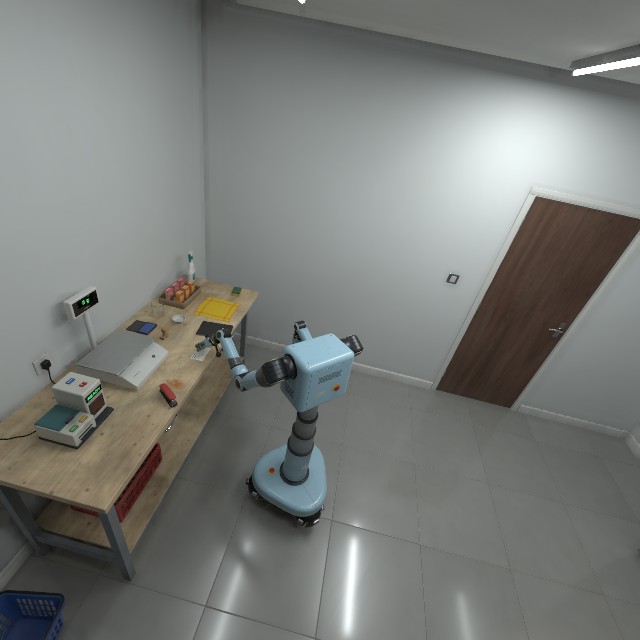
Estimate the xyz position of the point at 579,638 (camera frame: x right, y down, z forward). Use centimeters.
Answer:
(151.1, 185.5, 195.0)

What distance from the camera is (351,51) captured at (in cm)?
215.1

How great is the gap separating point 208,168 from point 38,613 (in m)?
2.882

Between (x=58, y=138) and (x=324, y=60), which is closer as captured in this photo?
(x=58, y=138)

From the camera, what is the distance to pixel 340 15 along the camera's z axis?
1.866m

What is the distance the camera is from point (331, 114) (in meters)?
2.354

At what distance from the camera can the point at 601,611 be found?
208.4 centimetres

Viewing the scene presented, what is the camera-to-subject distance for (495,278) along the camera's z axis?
277.1 cm

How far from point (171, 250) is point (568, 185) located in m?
2.887

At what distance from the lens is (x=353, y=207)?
2664mm

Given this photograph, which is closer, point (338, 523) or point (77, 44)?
point (77, 44)

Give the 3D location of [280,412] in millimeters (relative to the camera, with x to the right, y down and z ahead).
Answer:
(-344, 806, 2918)

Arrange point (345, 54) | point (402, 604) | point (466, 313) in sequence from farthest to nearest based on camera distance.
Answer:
point (466, 313), point (345, 54), point (402, 604)

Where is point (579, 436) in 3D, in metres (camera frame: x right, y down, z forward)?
(2.569, 1.153, 3.315)

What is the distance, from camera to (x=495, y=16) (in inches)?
52.86

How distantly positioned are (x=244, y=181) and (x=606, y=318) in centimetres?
319.3

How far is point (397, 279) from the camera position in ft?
9.590

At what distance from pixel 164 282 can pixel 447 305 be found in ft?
7.726

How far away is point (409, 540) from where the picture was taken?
2.232 m

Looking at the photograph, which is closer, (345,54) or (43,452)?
(43,452)

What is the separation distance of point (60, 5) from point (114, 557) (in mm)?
2458

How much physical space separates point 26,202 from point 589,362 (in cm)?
408.4

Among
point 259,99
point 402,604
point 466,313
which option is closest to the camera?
point 402,604
